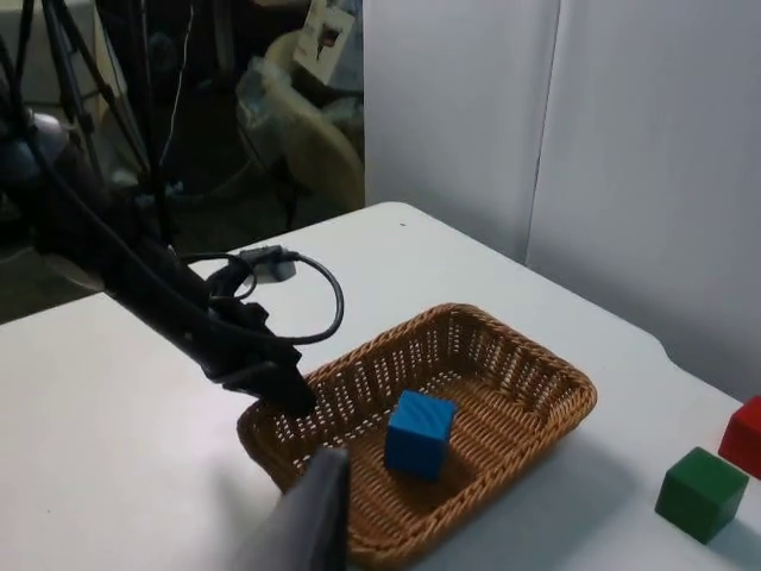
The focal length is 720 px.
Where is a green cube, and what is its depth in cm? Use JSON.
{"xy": [698, 491], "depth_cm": 59.5}
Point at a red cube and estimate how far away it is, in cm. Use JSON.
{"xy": [744, 438], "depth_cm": 67.3}
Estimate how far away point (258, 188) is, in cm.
299.7
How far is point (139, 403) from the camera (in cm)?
74.0
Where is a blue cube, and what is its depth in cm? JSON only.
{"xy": [419, 433], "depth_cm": 61.9}
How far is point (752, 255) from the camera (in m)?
0.781
